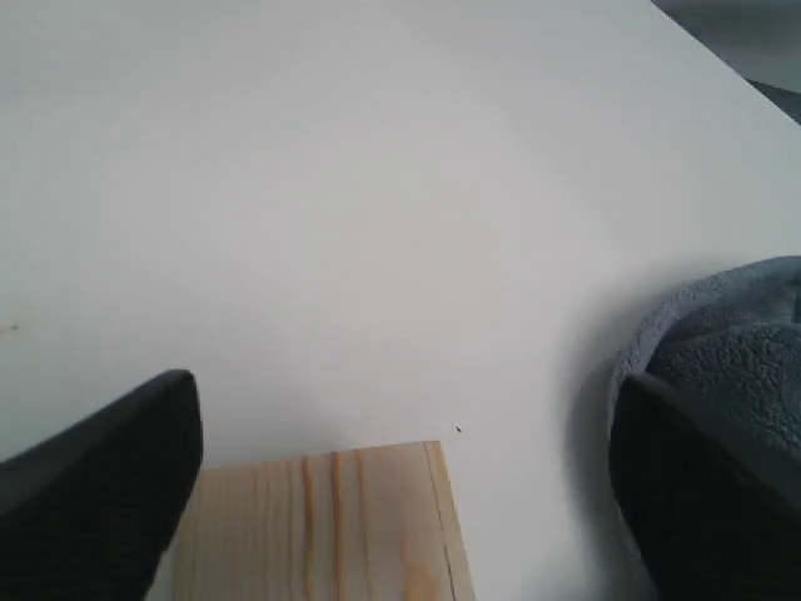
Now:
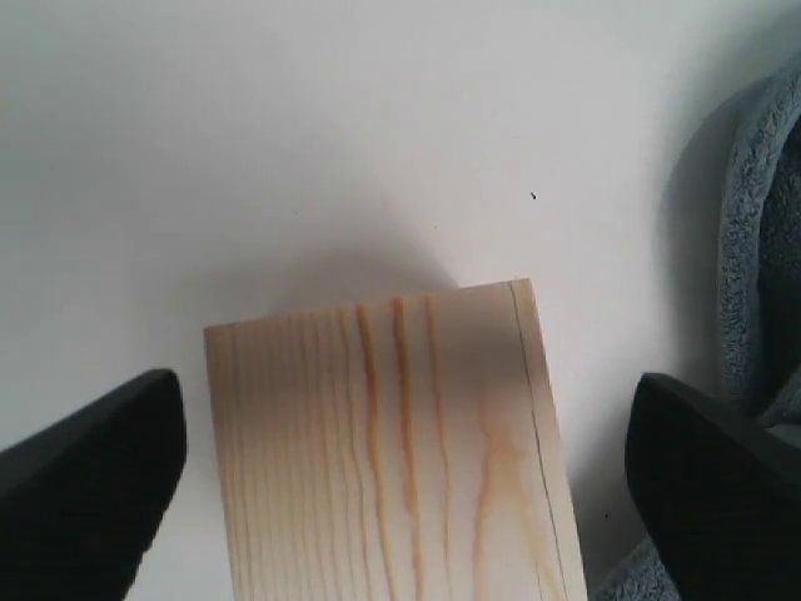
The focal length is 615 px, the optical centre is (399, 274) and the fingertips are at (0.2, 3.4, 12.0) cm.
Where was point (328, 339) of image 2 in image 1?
[276, 484]
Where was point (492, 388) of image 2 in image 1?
[410, 525]
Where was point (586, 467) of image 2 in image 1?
out of view
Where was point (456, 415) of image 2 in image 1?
[379, 547]
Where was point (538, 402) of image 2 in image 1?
[449, 538]
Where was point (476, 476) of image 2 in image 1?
out of view
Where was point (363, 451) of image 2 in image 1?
[298, 581]
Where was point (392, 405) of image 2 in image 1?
[325, 540]
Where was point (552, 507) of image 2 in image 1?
out of view
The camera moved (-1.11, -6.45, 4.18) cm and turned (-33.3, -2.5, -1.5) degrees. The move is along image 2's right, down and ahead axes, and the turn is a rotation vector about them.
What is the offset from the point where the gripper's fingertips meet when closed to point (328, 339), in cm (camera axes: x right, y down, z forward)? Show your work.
Match in image 1: (276, 484)
Lens distortion: small
Without the rotation = (276, 484) rotated by (33.3, 2.5, 1.5) degrees = (306, 112)
Disparity in y = 112 - 339 = -227 px
Pixels from centre = 112 - 274 = -162 px
Depth = (focal length × move down - pixels from centre × move ahead) / disparity = (615 × (-6.45) - (-162) × 4.18) / (-227) = (-3966.75 - (-677.16)) / (-227) = -3289.59 / (-227) = 14.5 cm
Right of the camera = (x - centre x) × depth / focal length = (328 - 399) × 14.5 / 615 = -1.7 cm
Down from the camera = (y - centre y) × depth / focal length = (339 - 274) × 14.5 / 615 = 1.5 cm
Offset = (right, down, depth) - fingertips = (-1.7, 1.5, 14.5) - (0.2, 3.4, 12.0) = (-1.9, -1.9, 2.5) cm
Between the fingers? no
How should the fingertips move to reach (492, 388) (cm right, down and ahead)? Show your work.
Match in image 1: (410, 525)
Lens distortion: small
Without the rotation = (410, 525) rotated by (33.3, 2.5, 1.5) degrees = (435, 154)
Disparity in y = 154 - 388 = -234 px
Pixels from centre = 154 - 274 = -120 px
Depth = (focal length × move down - pixels from centre × move ahead) / disparity = (615 × (-6.45) - (-120) × 4.18) / (-234) = (-3966.75 - (-501.6)) / (-234) = -3465.15 / (-234) = 14.8 cm
Right of the camera = (x - centre x) × depth / focal length = (492 - 399) × 14.8 / 615 = 2.2 cm
Down from the camera = (y - centre y) × depth / focal length = (388 - 274) × 14.8 / 615 = 2.7 cm
Offset = (right, down, depth) - fingertips = (2.2, 2.7, 14.8) - (0.2, 3.4, 12.0) = (2.0, -0.7, 2.8) cm
Between the fingers? no
